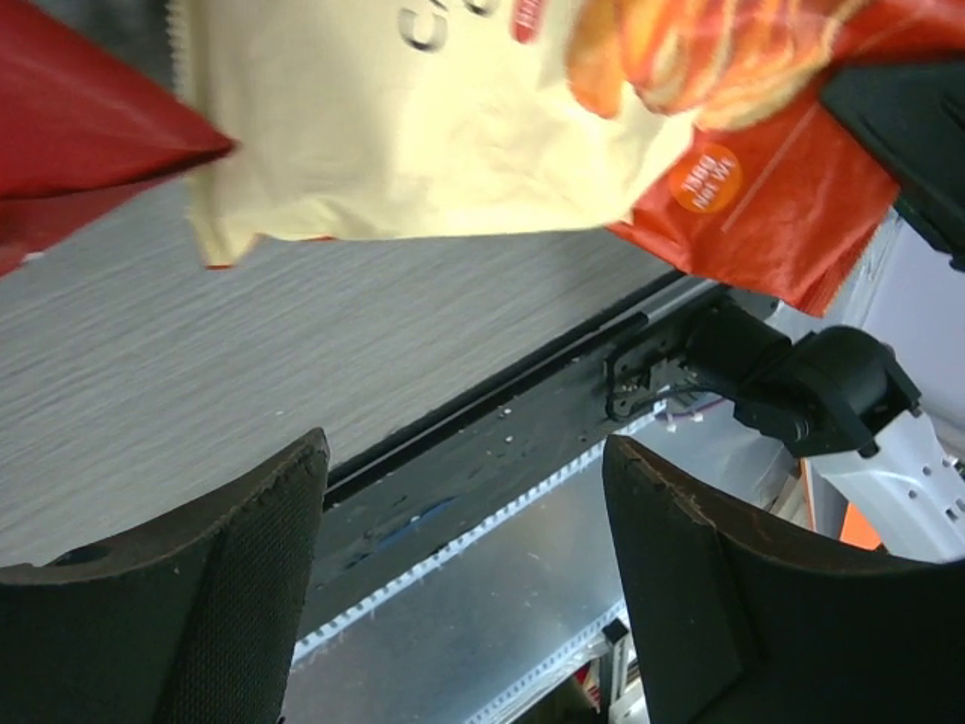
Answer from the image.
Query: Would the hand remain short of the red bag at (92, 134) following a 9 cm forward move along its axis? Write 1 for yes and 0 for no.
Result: 0
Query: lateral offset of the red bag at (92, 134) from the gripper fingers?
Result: 9.2 cm to the left
